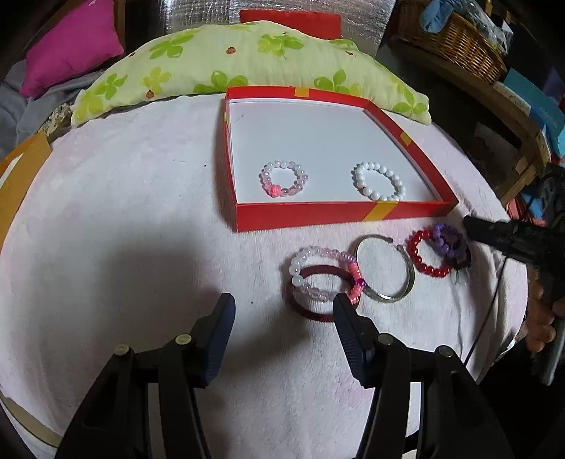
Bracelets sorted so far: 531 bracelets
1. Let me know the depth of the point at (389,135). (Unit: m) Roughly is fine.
0.30
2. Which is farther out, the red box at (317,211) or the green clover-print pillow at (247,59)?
green clover-print pillow
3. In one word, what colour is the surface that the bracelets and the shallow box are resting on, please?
White
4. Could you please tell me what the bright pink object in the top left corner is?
A pink cushion
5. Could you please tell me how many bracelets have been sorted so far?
So far, 531 bracelets have been sorted.
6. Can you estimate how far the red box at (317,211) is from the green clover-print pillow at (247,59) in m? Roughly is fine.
0.35
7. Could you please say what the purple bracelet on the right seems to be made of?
It seems to be made of purple beads.
